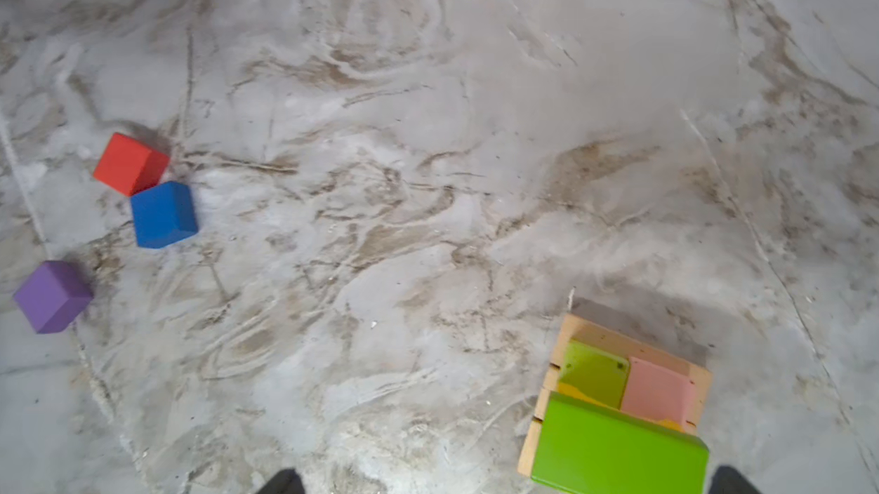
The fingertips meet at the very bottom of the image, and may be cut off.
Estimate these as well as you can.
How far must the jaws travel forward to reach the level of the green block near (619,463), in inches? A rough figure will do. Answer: 2 inches in the pointing direction.
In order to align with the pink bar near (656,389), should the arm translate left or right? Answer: My answer: right.
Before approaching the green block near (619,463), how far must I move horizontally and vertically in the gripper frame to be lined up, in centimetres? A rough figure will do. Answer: Move the gripper 4 centimetres to the right and 6 centimetres down.
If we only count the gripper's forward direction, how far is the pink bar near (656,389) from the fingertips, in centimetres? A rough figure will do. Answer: Still 10 centimetres.
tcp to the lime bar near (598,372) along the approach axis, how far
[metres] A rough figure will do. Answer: The lime bar near (598,372) is 0.10 metres ahead.
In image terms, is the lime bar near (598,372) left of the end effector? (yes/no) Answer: No.
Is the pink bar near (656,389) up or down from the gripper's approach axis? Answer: For pointing at the pink bar near (656,389), the required vertical shift in the gripper's own frame is down.
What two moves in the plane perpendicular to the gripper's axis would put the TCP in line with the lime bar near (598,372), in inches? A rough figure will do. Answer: Aligning the claw with the lime bar near (598,372) in the end effector's frame takes 2 inches to the right and 3 inches down.
